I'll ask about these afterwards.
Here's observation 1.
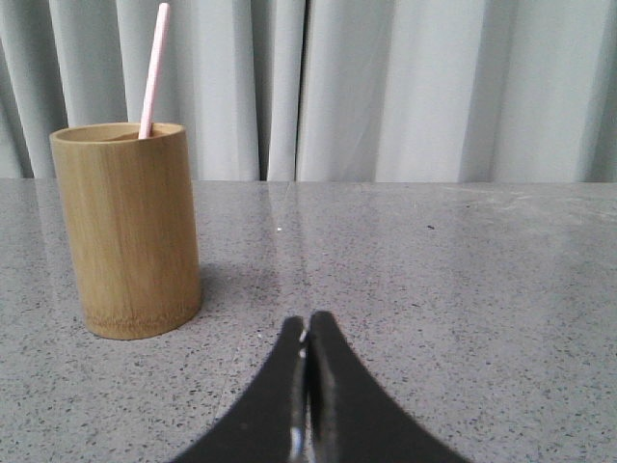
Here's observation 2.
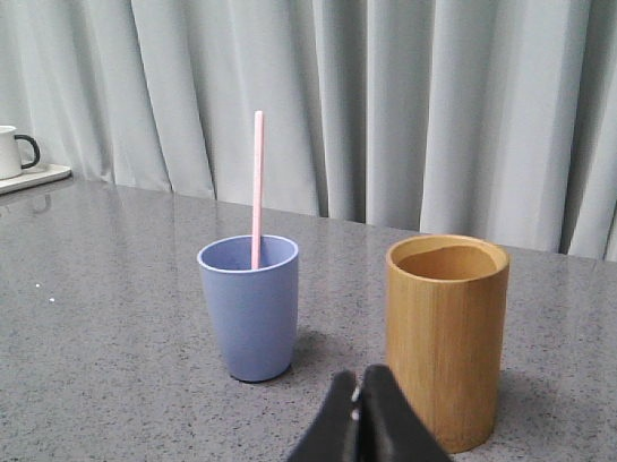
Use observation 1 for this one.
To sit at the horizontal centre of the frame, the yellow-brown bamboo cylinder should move right.
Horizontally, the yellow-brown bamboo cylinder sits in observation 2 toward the right.
